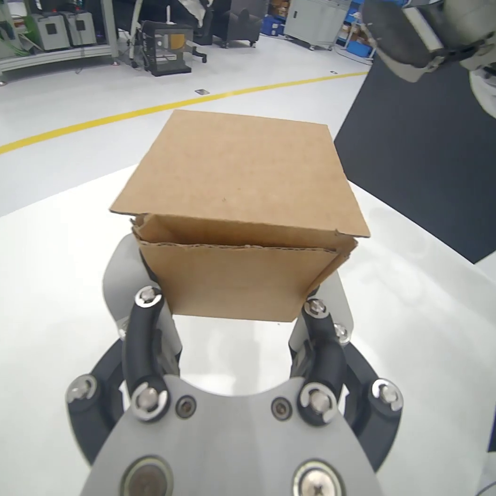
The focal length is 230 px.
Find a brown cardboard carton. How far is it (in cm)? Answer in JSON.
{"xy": [242, 224], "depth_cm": 7.3}
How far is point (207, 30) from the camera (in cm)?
266.8
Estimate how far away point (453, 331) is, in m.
0.281
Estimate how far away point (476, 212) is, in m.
0.703
